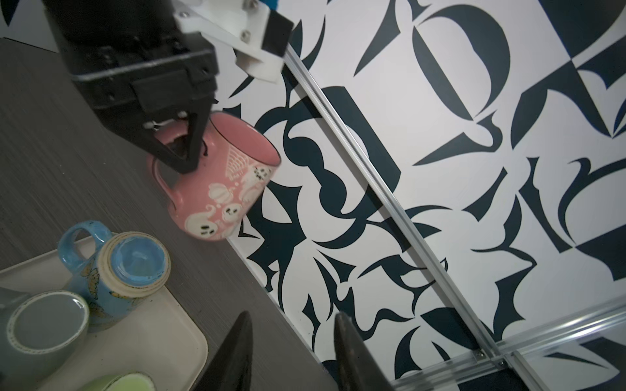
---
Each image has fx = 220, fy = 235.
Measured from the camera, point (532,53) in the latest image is 41.3 centimetres away.
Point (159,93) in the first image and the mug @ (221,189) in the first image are 10.4 centimetres apart.
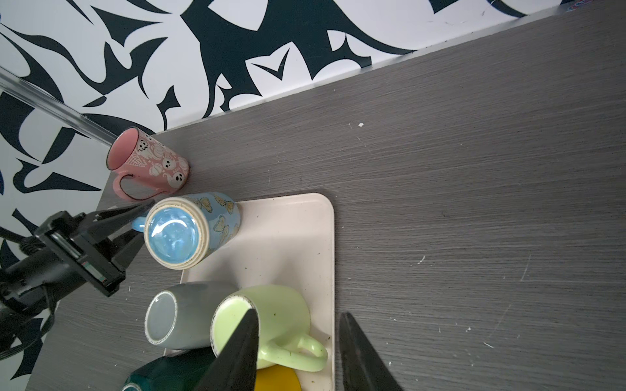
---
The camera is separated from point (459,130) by 29.5 centimetres.
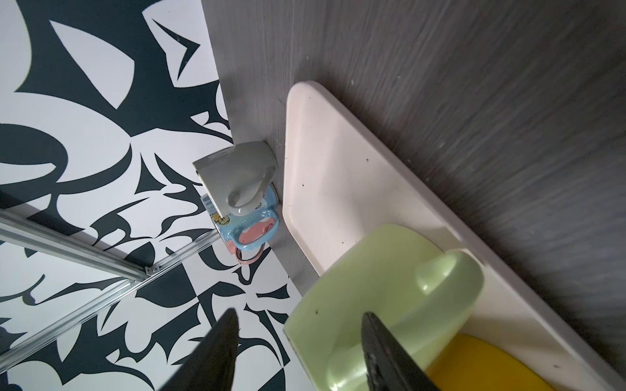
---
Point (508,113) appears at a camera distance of 8.2 centimetres.
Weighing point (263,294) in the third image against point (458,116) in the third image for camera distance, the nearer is point (458,116) in the third image.
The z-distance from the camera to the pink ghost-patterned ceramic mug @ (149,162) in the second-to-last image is 40.8 centimetres.
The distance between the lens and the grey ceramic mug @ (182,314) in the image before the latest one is 25.1 centimetres.
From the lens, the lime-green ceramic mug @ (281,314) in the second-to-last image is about 23.1 centimetres away.
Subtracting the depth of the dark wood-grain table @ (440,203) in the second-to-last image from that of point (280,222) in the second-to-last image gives 7.8 centimetres.
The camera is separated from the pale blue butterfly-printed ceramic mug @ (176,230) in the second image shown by 26.9 centimetres.
